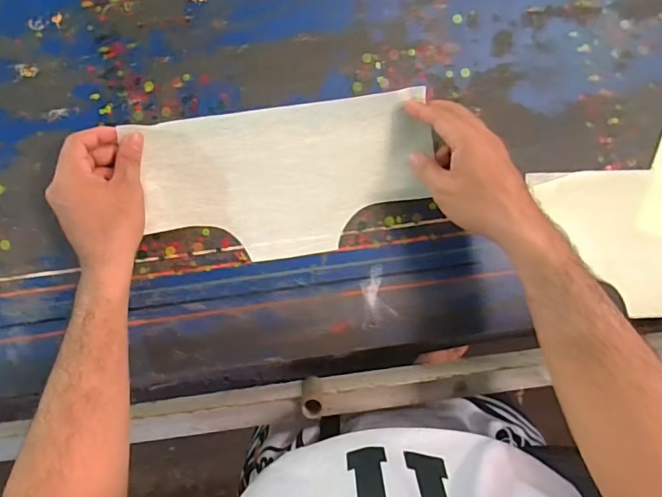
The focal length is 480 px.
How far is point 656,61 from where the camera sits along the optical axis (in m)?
0.524

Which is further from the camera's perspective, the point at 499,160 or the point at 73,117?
the point at 73,117

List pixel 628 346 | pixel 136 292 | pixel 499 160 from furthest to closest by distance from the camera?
pixel 136 292 → pixel 499 160 → pixel 628 346

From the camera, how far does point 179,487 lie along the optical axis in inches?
52.21

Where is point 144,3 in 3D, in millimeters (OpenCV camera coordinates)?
(-197, -257, 483)

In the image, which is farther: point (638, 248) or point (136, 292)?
point (638, 248)

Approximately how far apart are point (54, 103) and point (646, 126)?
2.016 feet

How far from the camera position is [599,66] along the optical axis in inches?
20.56

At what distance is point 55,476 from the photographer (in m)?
0.331

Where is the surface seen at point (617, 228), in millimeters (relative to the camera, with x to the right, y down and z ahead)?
(297, -21, 526)

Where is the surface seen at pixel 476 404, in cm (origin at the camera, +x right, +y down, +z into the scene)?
(18.3, 19.9, 62.8)

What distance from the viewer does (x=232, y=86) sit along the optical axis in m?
0.491

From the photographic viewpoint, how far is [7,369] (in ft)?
1.510

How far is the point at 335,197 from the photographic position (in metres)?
0.496

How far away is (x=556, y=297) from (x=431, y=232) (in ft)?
0.479

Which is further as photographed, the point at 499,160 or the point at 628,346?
the point at 499,160

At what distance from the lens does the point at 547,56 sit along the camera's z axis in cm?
52.4

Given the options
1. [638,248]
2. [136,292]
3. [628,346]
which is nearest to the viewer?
[628,346]

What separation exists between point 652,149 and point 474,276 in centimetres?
22.3

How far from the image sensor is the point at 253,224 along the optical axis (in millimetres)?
486

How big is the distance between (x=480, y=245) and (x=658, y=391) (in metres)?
0.197

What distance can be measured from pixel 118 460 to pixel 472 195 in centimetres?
36.9

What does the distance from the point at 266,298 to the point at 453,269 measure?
19.9 centimetres
